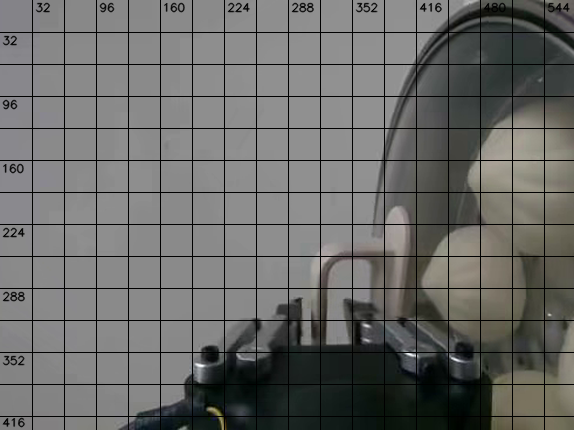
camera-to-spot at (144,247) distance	50 cm.
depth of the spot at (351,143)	49 cm.
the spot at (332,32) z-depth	48 cm.
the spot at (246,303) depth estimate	50 cm.
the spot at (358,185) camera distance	49 cm.
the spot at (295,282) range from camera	50 cm.
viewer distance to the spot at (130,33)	48 cm.
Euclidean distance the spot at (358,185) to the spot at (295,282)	15 cm.
